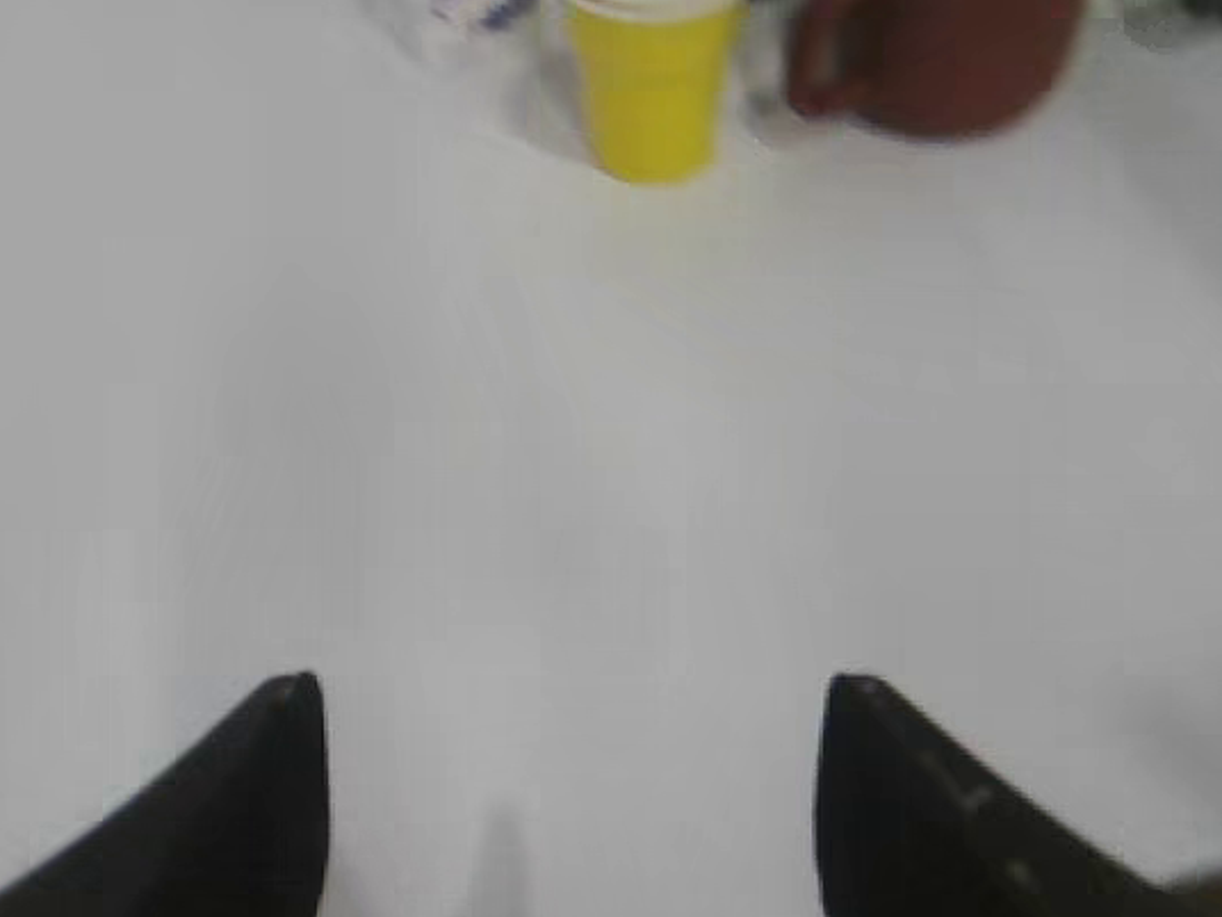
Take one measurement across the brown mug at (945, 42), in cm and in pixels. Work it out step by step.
Physical size ≈ 10.2 cm
Opposite edges: (789, 42), (1072, 42)
Size in the image = 1072 - 789 = 283 px
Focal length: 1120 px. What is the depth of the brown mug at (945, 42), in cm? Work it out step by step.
Distance = focal length × physical size / size in the image = 1120 × 10.2 / 283 = 40.4 cm
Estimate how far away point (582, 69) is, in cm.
40.6
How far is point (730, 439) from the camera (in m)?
0.353
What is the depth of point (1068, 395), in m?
0.354
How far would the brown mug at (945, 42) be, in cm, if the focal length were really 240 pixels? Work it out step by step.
Distance = focal length × physical size / size in the image = 240 × 10.2 / 283 = 8.7 cm
